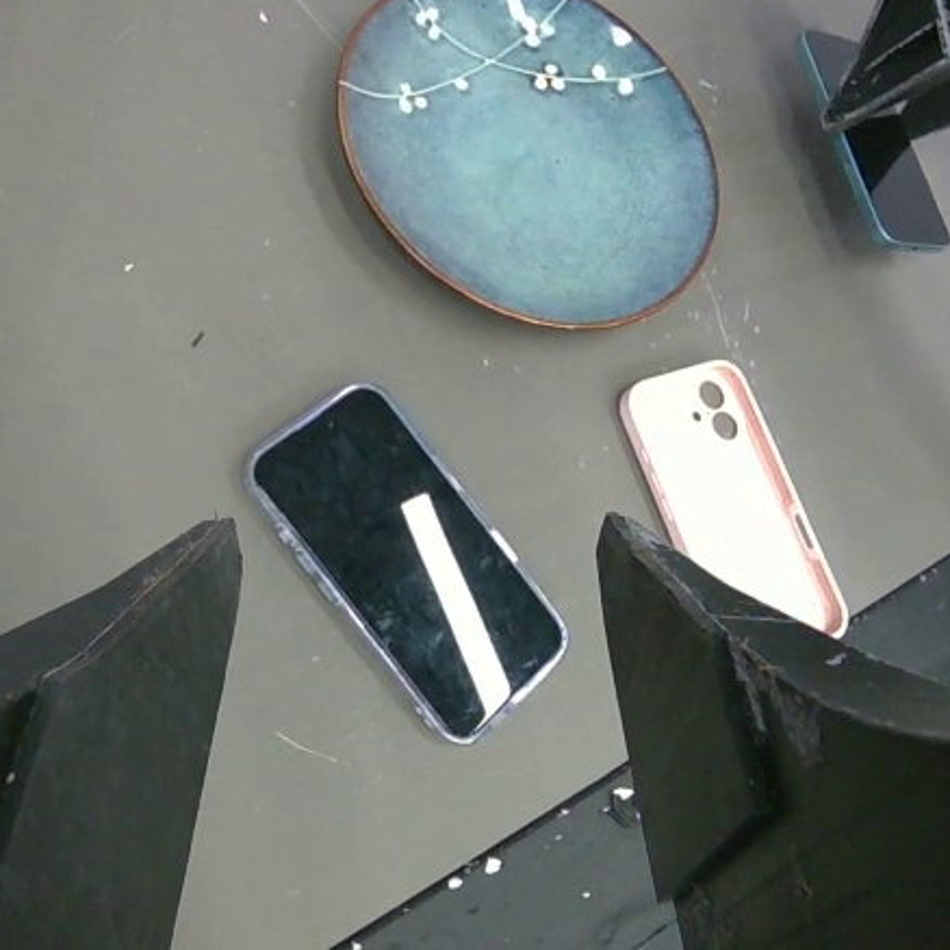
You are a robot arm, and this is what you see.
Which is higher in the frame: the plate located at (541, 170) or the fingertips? The plate located at (541, 170)
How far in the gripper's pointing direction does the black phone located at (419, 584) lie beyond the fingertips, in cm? 9.8 centimeters
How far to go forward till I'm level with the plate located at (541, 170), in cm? 30.9 centimeters
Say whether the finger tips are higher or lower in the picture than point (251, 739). Higher
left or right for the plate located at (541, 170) Right
